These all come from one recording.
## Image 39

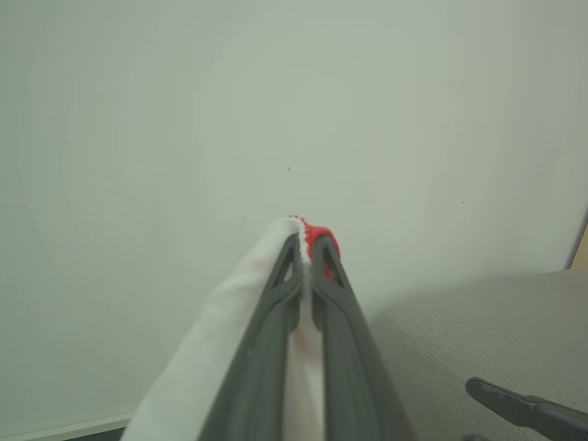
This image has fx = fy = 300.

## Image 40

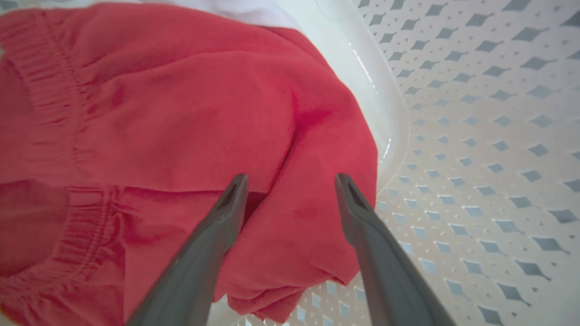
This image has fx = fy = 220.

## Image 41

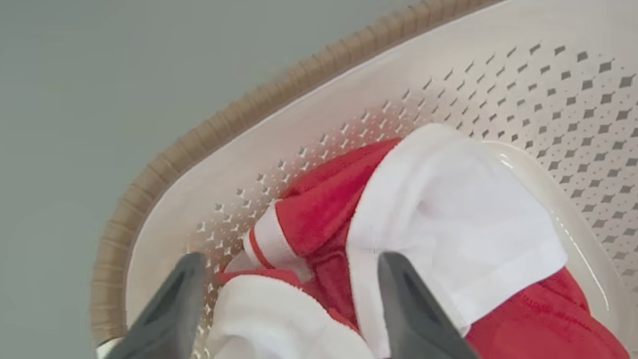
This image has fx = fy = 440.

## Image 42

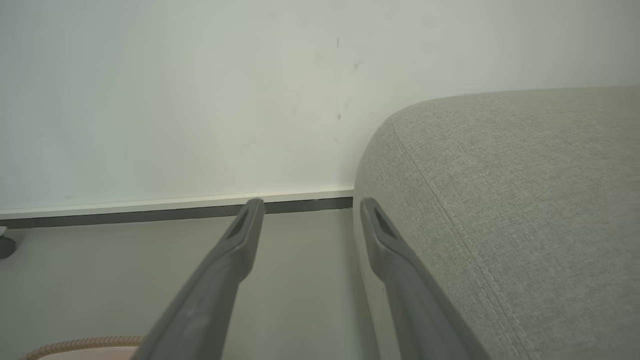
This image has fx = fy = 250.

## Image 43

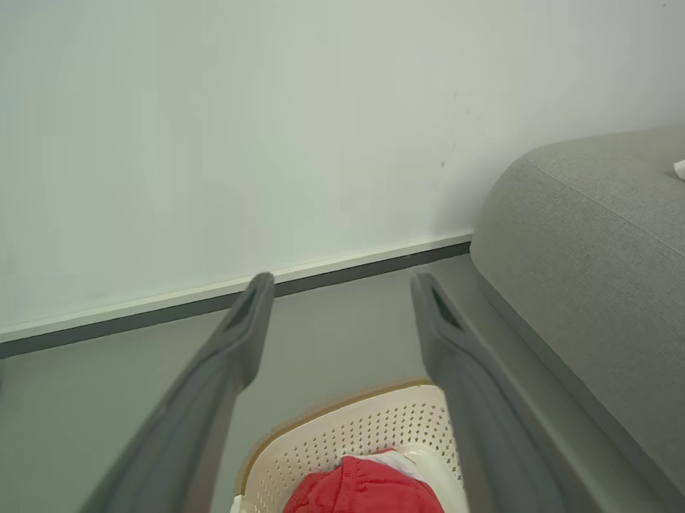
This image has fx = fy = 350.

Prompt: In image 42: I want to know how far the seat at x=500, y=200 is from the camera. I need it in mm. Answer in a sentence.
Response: In camera coordinates, the seat at x=500, y=200 has a depth of 173 mm.

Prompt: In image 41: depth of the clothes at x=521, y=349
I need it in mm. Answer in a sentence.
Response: The z-distance from the camera to the clothes at x=521, y=349 is 199 mm.

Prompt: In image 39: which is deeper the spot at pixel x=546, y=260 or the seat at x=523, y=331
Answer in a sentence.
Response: Ranking the spot at pixel x=546, y=260 and the seat at x=523, y=331 by depth, the farther comes out as the spot at pixel x=546, y=260.

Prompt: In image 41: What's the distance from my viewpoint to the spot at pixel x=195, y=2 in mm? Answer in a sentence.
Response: The spot at pixel x=195, y=2 sits 371 mm from the camera.

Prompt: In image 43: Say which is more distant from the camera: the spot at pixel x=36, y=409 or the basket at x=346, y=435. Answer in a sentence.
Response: Of the two, the spot at pixel x=36, y=409 and the basket at x=346, y=435, the farther is the spot at pixel x=36, y=409.

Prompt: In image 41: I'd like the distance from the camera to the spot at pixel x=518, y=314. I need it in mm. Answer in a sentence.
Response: The distance between the lens and the spot at pixel x=518, y=314 is 221 mm.

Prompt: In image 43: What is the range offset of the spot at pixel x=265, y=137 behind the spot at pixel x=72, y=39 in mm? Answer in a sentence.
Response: How much farther the spot at pixel x=265, y=137 is than the spot at pixel x=72, y=39 from the camera: 143 mm.

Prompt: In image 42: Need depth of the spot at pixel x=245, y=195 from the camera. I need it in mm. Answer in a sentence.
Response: The spot at pixel x=245, y=195 sits 581 mm from the camera.

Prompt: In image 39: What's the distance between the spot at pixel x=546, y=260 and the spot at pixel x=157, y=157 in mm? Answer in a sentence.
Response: The vector from the spot at pixel x=546, y=260 to the spot at pixel x=157, y=157 has a length of 1428 mm.

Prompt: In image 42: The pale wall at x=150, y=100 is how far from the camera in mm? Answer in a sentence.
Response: Seen from the camera, the pale wall at x=150, y=100 lies at a depth of 437 mm.

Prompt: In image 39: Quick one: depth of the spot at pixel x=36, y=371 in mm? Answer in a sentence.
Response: Along the camera's viewing axis, the spot at pixel x=36, y=371 is 506 mm out.

